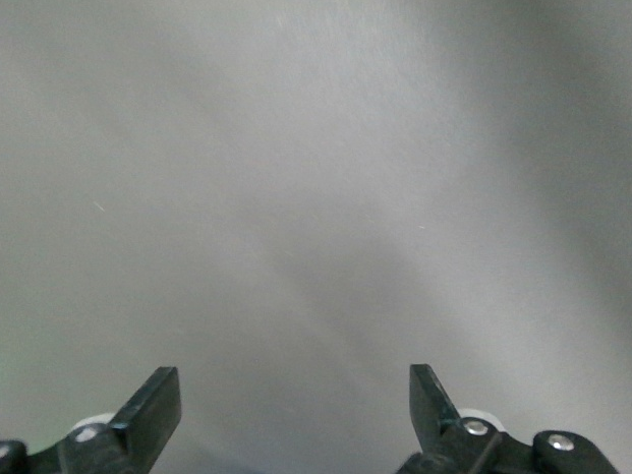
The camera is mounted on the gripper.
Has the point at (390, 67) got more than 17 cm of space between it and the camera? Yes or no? Yes
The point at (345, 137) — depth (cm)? 37.4 cm
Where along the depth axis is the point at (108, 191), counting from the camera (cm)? 41.8 cm
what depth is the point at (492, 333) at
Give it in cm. 39.9 cm
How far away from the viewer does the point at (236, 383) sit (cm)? 45.2 cm
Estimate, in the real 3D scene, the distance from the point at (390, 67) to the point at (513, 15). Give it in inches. 4.3 in
